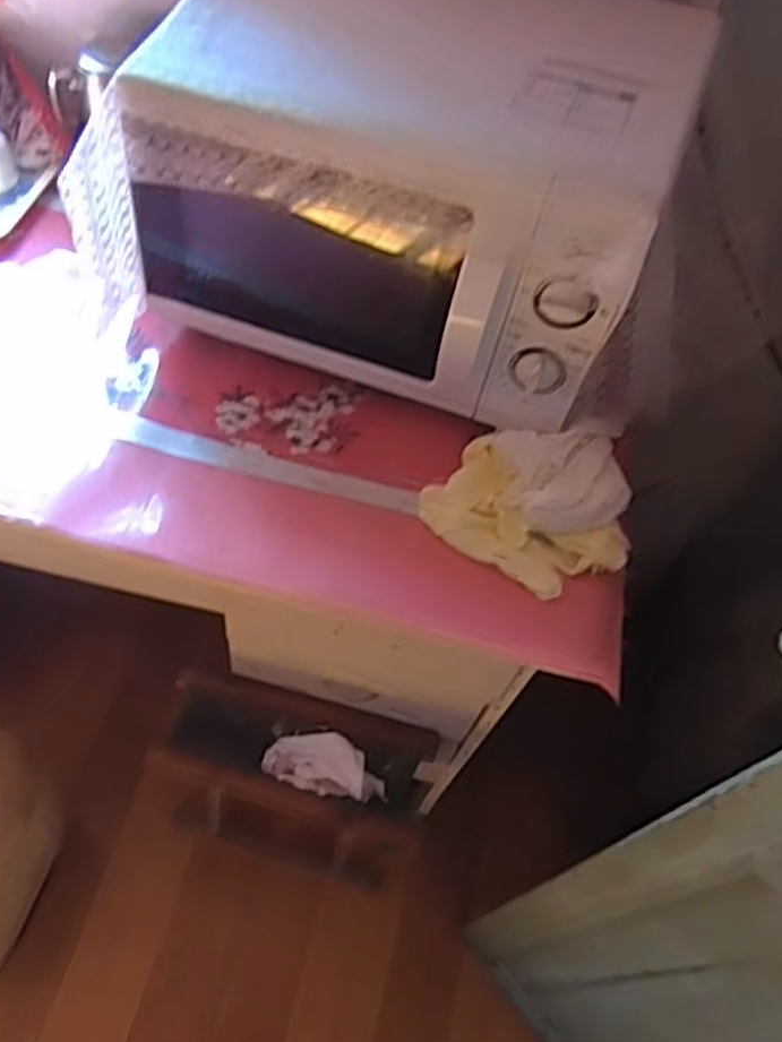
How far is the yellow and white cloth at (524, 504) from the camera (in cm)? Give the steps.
Endpoints: (417, 500), (629, 500)
Actual size ≈ 20.2 cm
Apparent size = 629 − 417 = 212 px
Focal length ≈ 790 px
Distance from the camera = focal length × actual size / apparent size = 790 × 20.2 / 212 = 75.3 cm
